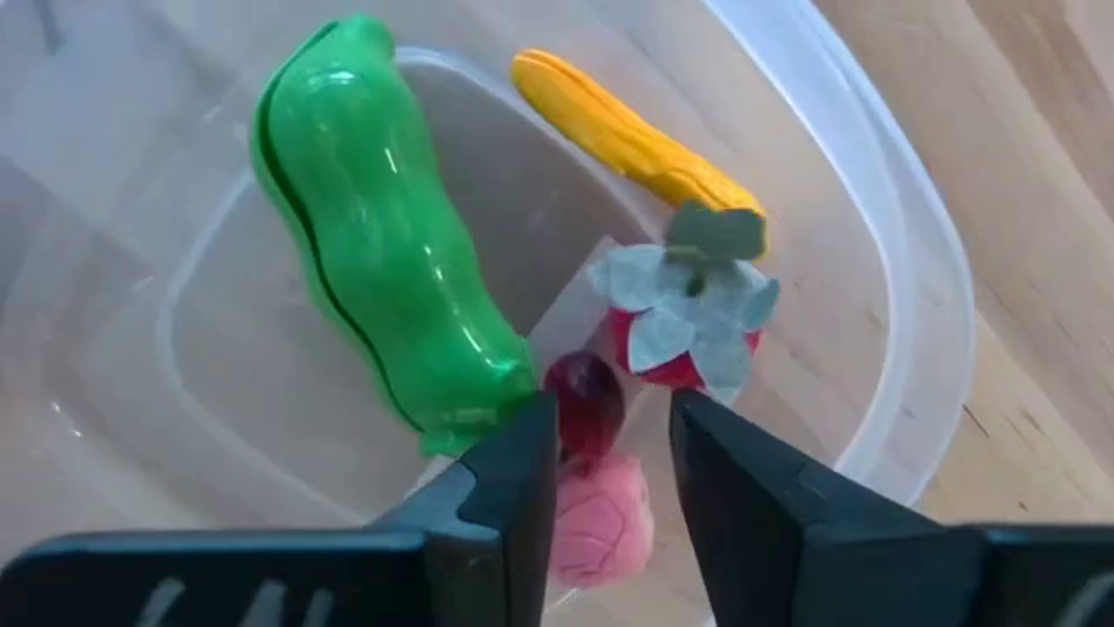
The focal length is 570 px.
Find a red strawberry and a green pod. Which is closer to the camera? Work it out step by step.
Red strawberry: pixel (582, 380), depth ≈ 11.4 cm
Green pod: pixel (342, 141), depth ≈ 9.0 cm
Depths: 9.0 < 11.4
Closer: green pod
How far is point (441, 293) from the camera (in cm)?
9.6
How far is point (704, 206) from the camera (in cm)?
10.8
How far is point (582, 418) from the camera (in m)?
0.11
